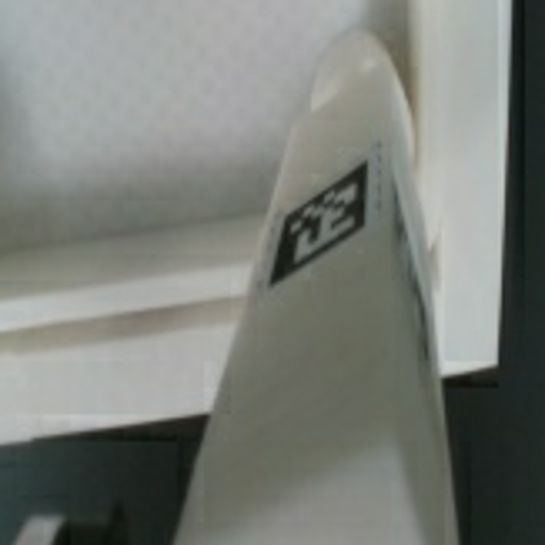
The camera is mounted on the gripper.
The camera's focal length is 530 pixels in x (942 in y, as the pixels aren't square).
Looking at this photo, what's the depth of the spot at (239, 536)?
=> 2.5 in
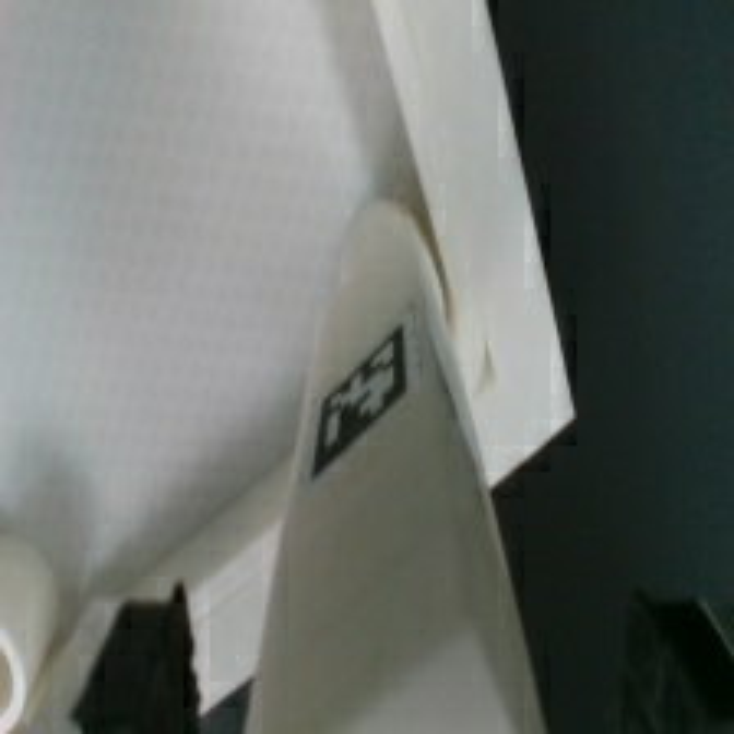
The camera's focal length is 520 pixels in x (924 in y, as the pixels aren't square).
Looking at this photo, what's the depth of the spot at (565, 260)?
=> 7.5 in
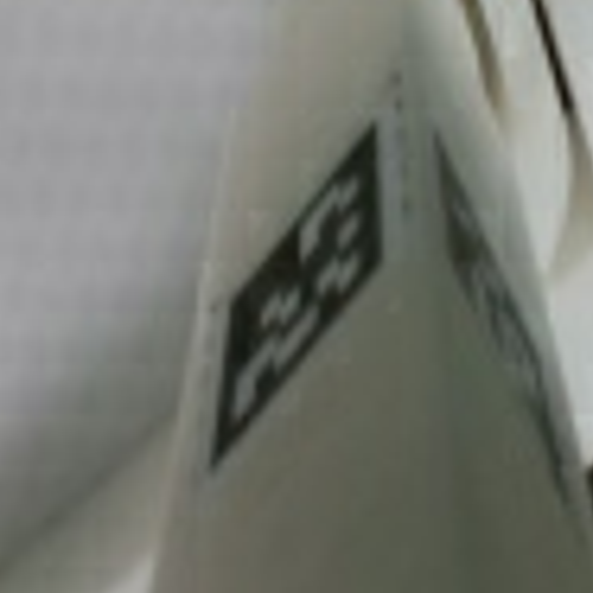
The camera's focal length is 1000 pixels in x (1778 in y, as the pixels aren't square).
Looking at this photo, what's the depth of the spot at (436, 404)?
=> 2.7 in
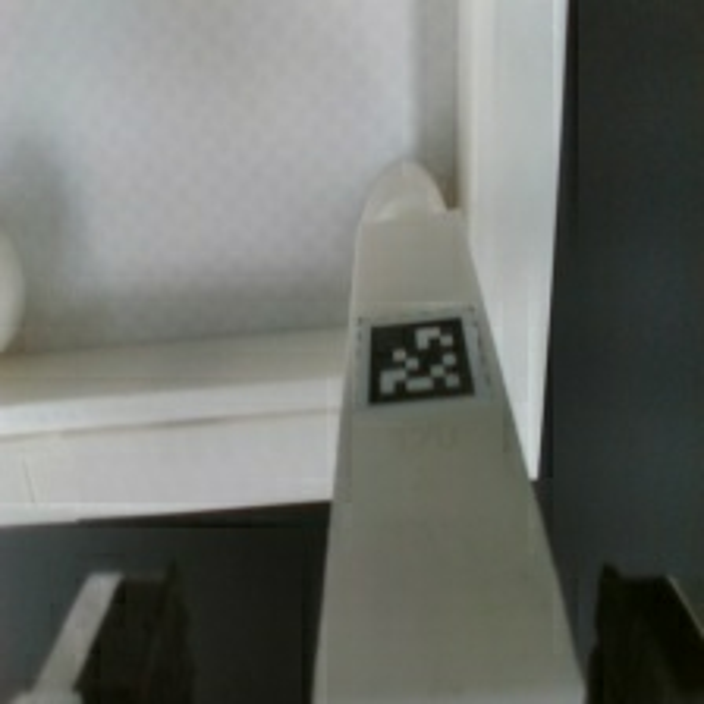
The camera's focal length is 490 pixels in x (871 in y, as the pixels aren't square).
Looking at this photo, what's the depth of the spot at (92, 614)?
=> 2.9 in
